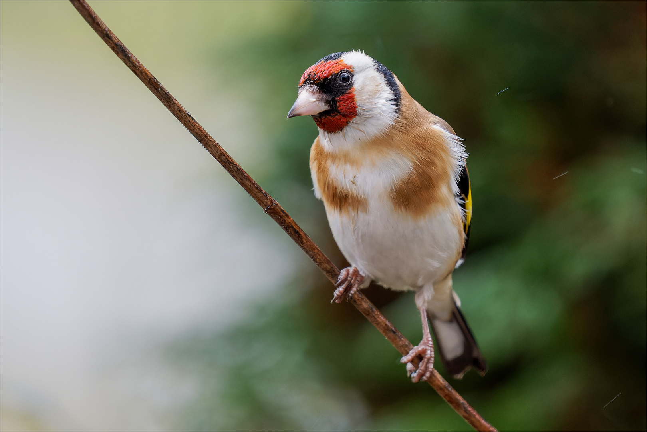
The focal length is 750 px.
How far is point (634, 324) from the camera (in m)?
0.32
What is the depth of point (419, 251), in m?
0.26
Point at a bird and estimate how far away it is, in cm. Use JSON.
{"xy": [393, 197], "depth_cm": 24.0}
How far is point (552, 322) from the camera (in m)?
0.32
